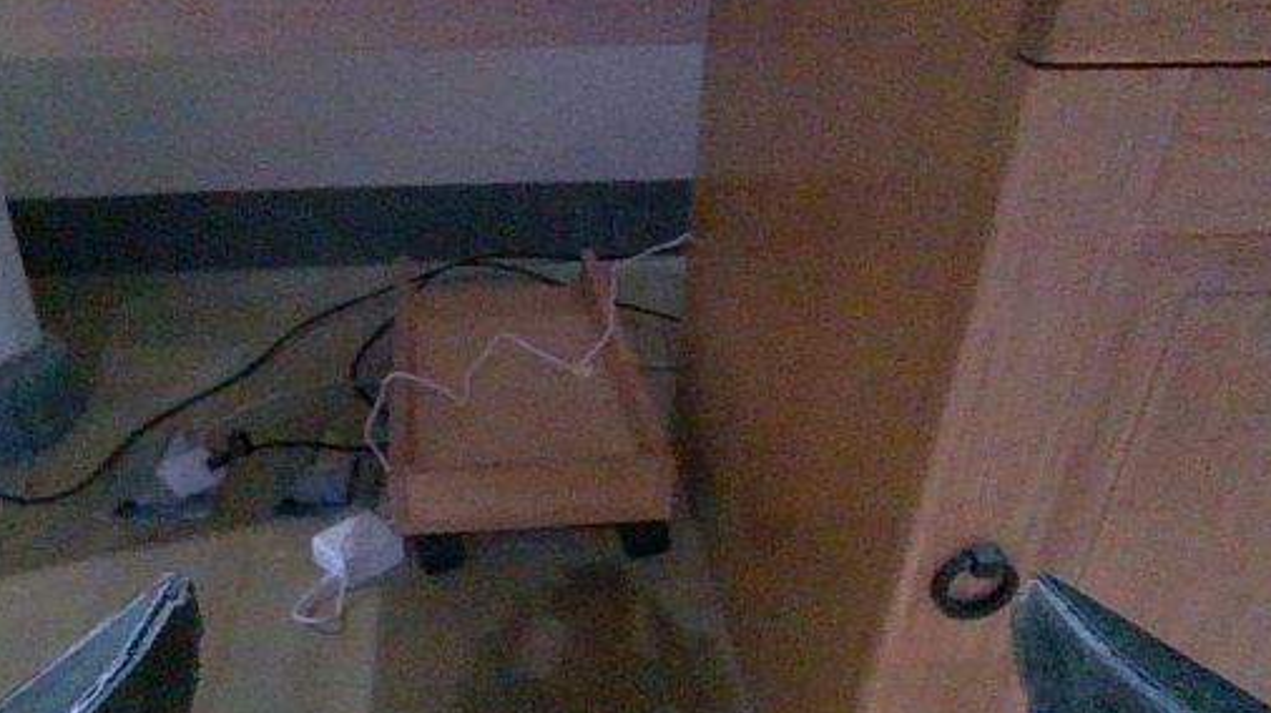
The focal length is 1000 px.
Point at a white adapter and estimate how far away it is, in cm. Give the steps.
Position in the image: (357, 551)
Opposite edges: (312, 541), (357, 588)
Span in pixels = √((357 − 312)² + (588 − 541)²) = 65 px
Physical span ≈ 5.9 cm
Depth = focal length × physical span ÷ span in pixels = 1000 × 5.9 ÷ 65 = 90.8 cm
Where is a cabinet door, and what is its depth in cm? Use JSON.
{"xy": [1119, 405], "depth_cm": 42.3}
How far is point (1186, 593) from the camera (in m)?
0.480
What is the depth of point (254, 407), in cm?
114.5
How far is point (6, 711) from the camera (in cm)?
7.8
